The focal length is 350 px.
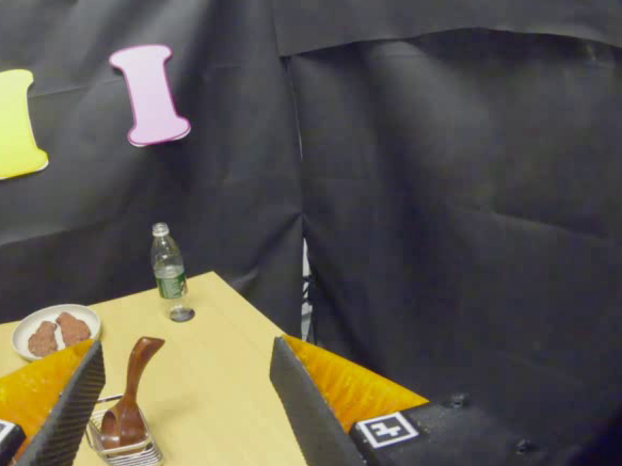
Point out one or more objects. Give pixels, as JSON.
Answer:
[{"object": "wire chopstick holder", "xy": [128, 450]}]

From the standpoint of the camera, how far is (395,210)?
904mm

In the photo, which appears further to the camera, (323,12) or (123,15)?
(323,12)

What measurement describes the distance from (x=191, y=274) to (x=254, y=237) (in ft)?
0.775

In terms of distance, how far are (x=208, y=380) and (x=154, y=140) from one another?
0.668m

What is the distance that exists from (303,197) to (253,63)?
51.2 centimetres

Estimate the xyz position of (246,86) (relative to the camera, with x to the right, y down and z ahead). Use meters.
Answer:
(-0.166, -0.499, 0.946)

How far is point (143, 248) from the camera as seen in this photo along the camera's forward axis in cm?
83.5

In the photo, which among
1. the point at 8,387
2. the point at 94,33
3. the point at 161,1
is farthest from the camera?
the point at 161,1

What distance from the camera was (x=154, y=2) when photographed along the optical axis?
28.14 inches

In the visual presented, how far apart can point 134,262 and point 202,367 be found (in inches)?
17.94

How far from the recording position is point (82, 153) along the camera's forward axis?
676mm

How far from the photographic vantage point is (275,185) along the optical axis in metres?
1.063

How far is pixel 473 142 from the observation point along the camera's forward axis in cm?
70.5

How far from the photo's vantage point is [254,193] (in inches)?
40.52

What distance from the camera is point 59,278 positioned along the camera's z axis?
0.681m

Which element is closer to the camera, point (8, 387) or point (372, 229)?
point (8, 387)

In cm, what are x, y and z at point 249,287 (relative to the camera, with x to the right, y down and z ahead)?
(-19.7, 20.3, 111.1)
